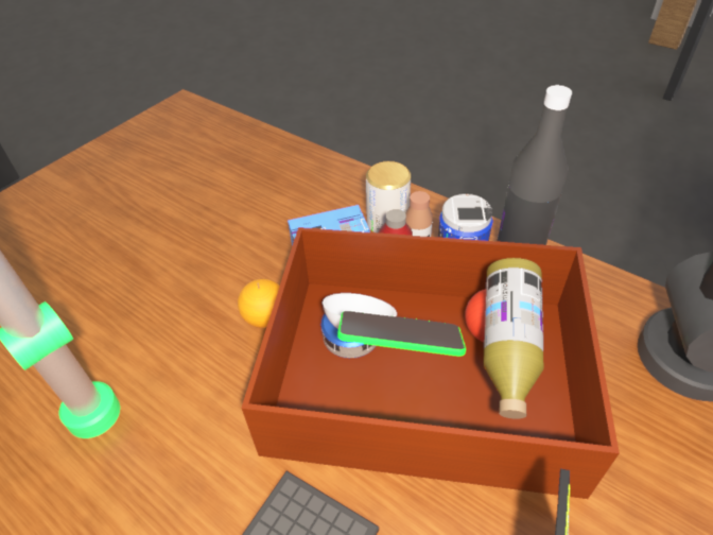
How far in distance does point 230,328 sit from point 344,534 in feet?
1.158

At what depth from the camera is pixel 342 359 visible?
802 mm

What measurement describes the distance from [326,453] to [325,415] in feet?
0.289

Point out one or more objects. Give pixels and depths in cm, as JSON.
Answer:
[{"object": "bottle", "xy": [514, 331], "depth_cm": 66.4}, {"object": "can", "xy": [386, 191], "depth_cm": 90.3}, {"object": "phone", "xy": [401, 332], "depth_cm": 68.6}]

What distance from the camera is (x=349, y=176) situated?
1.100m

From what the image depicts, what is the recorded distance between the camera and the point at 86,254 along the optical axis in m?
0.973

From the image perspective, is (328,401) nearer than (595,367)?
No

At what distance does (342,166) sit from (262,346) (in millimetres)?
544

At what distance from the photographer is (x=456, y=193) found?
7.453 feet

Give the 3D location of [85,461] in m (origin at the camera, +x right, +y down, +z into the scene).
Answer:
(-0.347, 0.247, 0.710)

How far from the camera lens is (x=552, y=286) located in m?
0.829

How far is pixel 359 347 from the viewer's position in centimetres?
78.2

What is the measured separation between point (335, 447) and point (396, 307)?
0.884 feet

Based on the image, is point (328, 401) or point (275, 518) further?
point (328, 401)

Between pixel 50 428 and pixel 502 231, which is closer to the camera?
pixel 50 428

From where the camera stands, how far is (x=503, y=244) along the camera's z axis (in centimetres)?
78.5

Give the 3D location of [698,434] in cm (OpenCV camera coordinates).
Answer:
(43.0, 21.0, 71.1)

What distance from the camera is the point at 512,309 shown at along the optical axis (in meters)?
0.680
